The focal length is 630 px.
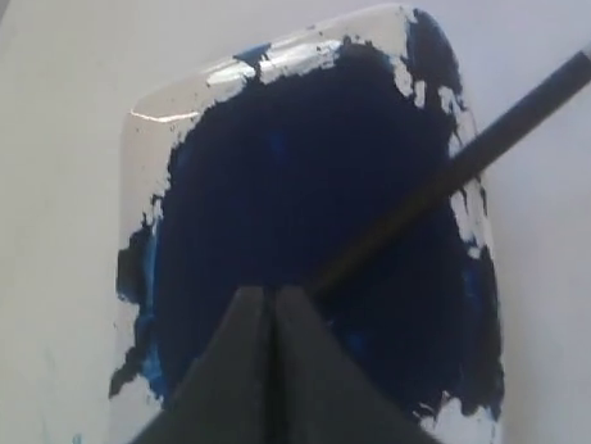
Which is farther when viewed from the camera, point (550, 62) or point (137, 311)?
point (137, 311)

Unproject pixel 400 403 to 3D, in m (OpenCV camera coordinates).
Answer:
(0.043, 0.074, 0.272)

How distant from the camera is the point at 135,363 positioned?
0.381 metres

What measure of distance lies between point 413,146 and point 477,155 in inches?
1.73

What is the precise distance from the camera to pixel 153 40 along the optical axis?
42.0 cm

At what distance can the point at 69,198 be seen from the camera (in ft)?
1.562

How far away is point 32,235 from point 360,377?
47.6 centimetres

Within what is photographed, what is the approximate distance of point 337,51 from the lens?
0.962 ft

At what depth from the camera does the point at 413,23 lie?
0.824ft

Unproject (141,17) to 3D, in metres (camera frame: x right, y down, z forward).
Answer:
(-0.109, -0.144, 0.432)

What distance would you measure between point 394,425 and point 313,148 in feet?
0.783

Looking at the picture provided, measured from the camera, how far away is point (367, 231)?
28.2 cm

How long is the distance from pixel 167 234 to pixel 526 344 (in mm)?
215

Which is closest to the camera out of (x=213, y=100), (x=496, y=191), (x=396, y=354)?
(x=496, y=191)

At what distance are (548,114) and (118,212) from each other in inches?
11.75

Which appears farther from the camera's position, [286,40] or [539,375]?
[286,40]

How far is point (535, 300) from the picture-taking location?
24.0 cm

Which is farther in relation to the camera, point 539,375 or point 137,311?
point 137,311

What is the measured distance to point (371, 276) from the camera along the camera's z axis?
284 millimetres

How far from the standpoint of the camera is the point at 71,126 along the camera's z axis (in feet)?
1.592

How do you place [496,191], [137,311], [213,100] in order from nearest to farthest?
[496,191] < [213,100] < [137,311]

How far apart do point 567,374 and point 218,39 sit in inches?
10.12

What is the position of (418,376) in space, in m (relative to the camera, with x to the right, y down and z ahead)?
(0.050, 0.062, 0.267)
